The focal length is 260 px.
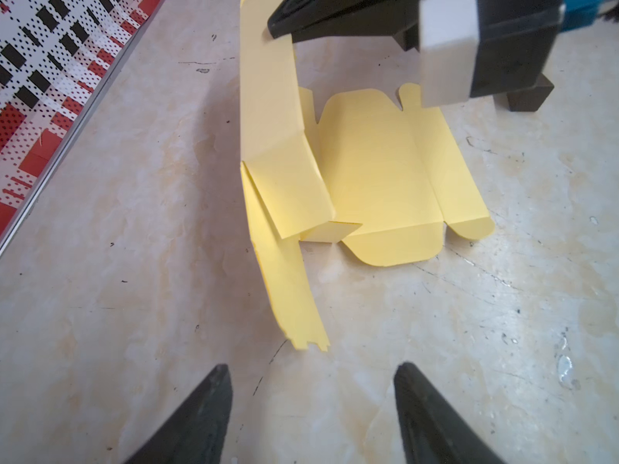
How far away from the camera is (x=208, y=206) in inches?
11.35

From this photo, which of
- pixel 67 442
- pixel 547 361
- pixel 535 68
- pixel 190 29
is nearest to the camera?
pixel 535 68

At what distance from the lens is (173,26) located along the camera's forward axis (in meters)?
0.452

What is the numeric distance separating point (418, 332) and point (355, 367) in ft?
0.186

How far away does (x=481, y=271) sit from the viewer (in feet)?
0.725

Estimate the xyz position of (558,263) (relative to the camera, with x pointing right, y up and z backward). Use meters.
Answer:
(0.208, -0.025, -0.214)

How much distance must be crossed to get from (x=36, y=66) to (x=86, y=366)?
0.403 m

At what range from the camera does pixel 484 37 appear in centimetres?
9.1

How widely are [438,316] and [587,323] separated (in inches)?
4.27

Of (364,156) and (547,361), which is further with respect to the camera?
(364,156)

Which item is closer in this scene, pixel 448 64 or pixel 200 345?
pixel 448 64

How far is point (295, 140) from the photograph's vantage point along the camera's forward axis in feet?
0.427

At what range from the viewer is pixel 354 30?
16.0 centimetres

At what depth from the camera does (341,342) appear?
0.704 feet

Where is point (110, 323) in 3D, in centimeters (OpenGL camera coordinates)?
(-18.7, -8.0, -25.1)

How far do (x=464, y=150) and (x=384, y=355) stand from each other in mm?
210

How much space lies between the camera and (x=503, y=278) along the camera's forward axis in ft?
0.709

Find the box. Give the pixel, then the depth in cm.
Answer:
(275, 120), 13.9 cm
